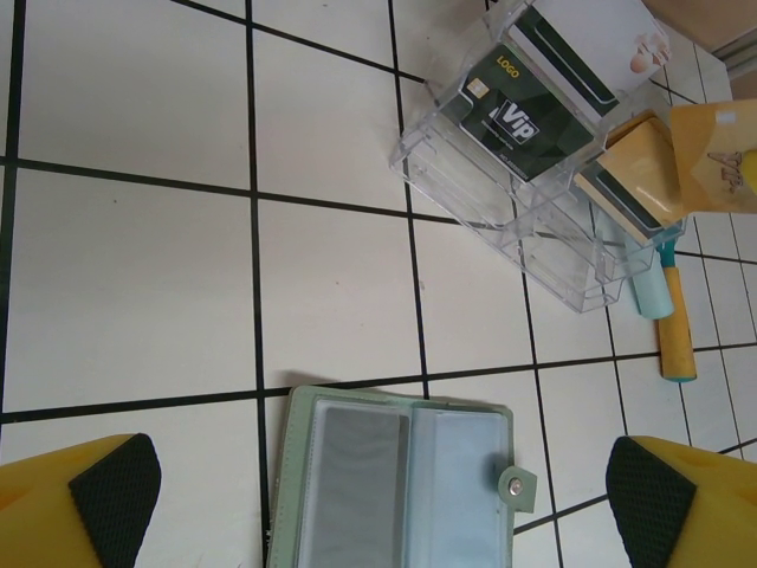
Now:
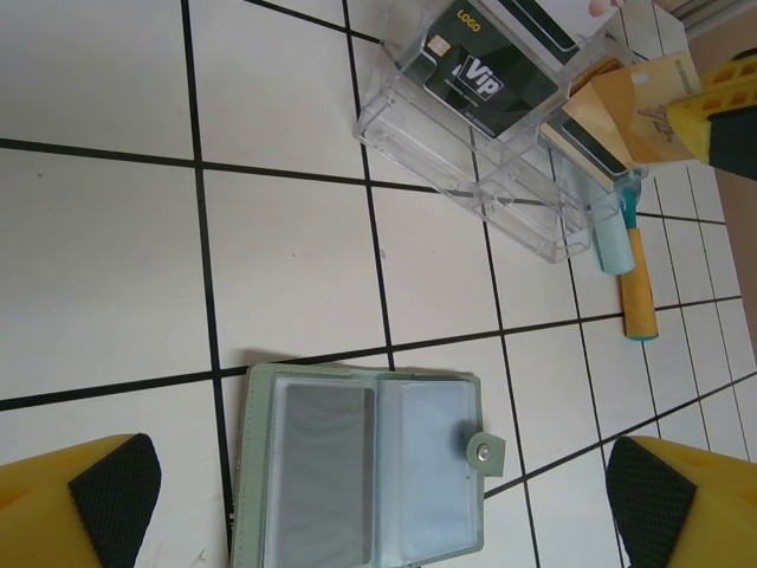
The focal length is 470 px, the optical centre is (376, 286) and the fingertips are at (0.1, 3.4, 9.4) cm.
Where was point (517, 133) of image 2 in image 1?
[550, 178]
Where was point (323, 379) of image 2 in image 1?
[361, 404]
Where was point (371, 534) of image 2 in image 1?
[401, 561]
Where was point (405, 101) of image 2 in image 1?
[441, 138]
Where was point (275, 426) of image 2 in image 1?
[313, 447]
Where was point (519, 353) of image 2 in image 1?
[553, 388]
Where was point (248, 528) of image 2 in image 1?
[284, 546]
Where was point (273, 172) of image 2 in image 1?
[322, 203]
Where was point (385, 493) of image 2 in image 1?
[416, 521]
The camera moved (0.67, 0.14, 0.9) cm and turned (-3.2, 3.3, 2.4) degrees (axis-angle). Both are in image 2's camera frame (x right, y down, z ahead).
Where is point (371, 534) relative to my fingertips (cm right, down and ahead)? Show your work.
In image 1: (401, 561)
Lens distortion: small
Corrected for the turn = (401, 561) rotated by (3.2, -3.3, -2.4) degrees = (384, 526)
Shift in x = 384 - 371 = 13 px
Pixels from centre = 384 - 376 = 8 px
Depth = (focal length * move right - pixels from centre * move ahead) / shift = (470 * 0.67 - 8 * 0.9) / 13 = (314.9 - 7.2) / 13 = 307.7 / 13 = 23.7 cm
Right of the camera = (x - centre x) * depth / focal length = (371 - 376) * 23.7 / 470 = -0.3 cm
Down from the camera = (y - centre y) * depth / focal length = (534 - 286) * 23.7 / 470 = 12.5 cm
From the fingertips = (right, down, depth) - fingertips = (-0.3, 12.5, 23.7) - (0.1, 3.4, 9.4) = (-0.4, 9.1, 14.3) cm
Would the fingertips close on that exact spot? no
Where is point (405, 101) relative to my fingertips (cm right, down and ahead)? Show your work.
In image 1: (441, 138)
Lens distortion: small
Corrected for the turn = (441, 138) rotated by (3.2, -3.3, -2.4) degrees = (408, 108)
Shift in y = 108 - 101 = 7 px, too small to triangulate
Depth by eye ≈ 29.1 cm
Right of the camera = (x - centre x) * depth / focal length = (405 - 376) * 29.1 / 470 = 1.8 cm
Down from the camera = (y - centre y) * depth / focal length = (101 - 286) * 29.1 / 470 = -11.5 cm
From the fingertips = (right, down, depth) - fingertips = (1.8, -11.5, 29.1) - (0.1, 3.4, 9.4) = (1.7, -14.9, 19.7) cm
Would the fingertips close on that exact spot? no
